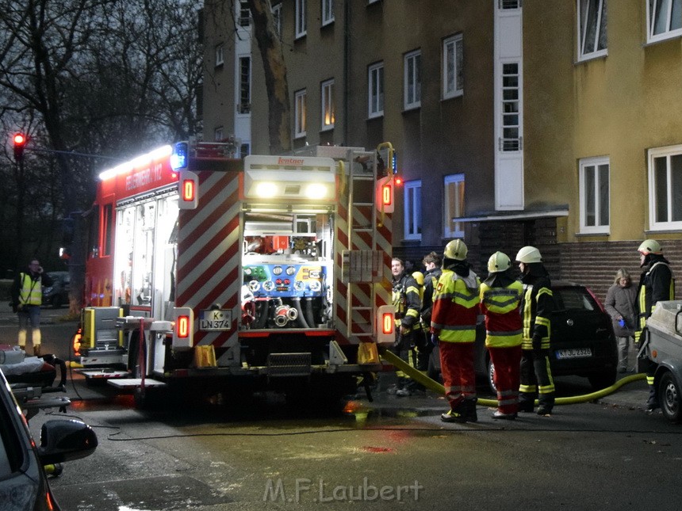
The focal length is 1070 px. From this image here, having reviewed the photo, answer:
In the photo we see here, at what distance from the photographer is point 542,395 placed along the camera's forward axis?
10871mm

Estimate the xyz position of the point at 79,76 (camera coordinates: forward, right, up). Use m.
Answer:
(31.06, -7.56, 5.19)

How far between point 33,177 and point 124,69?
67.3 feet

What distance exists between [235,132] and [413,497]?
29.6 metres

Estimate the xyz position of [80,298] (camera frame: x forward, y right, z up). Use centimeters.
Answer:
(3042, -738, -121)

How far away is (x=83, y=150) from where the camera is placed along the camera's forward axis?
4158 centimetres

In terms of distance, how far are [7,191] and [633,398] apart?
45.8 meters

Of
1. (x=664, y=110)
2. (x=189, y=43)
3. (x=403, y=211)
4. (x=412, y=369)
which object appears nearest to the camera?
(x=412, y=369)

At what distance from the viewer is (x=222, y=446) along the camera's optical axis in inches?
355

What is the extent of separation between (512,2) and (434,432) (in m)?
13.4

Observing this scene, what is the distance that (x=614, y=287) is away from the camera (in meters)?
15.3

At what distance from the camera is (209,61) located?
3835 cm

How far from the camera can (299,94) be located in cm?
3085

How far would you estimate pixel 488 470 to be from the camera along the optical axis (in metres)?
7.84

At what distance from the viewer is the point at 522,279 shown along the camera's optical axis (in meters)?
11.3

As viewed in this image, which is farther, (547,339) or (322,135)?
(322,135)

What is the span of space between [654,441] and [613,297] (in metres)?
6.35

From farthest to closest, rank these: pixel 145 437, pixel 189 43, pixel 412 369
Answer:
pixel 189 43
pixel 412 369
pixel 145 437

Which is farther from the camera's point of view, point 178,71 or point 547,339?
point 178,71

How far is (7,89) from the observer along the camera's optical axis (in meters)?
33.0

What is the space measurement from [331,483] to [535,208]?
13.9 m

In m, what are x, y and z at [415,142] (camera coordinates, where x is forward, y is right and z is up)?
(24.58, 1.70, 2.60)

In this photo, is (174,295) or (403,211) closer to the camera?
(174,295)
